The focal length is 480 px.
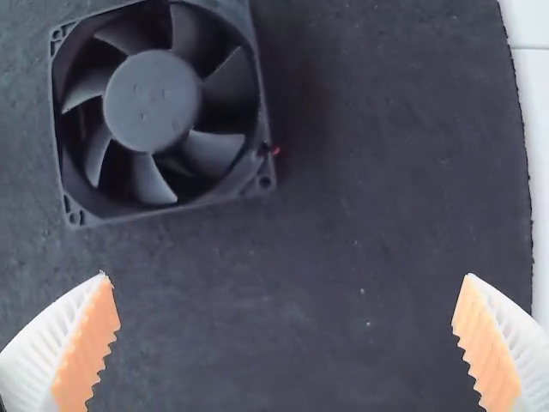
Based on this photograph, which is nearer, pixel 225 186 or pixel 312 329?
pixel 225 186

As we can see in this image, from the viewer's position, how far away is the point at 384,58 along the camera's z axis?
8.43 inches

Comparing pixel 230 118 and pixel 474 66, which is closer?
pixel 230 118

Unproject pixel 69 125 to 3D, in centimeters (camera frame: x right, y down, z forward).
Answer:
(-9.3, -4.0, 18.7)

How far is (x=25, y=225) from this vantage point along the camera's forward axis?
22.0cm

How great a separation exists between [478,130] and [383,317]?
0.350 feet

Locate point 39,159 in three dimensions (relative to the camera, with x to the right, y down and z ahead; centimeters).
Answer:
(-12.7, -3.0, 21.6)

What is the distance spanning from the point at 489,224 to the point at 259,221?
0.388ft

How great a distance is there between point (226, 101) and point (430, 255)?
0.403 ft

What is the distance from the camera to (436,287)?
0.746 ft

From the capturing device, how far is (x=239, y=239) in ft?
0.73

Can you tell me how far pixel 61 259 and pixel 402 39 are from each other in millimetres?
208

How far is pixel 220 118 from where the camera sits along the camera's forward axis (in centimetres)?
19.0

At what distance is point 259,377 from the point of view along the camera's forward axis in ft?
0.76

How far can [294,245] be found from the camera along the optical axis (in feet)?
0.73

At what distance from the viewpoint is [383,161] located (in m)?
0.22

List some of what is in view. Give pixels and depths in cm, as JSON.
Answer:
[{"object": "fan", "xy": [159, 112], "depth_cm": 18.5}]

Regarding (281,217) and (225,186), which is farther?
(281,217)
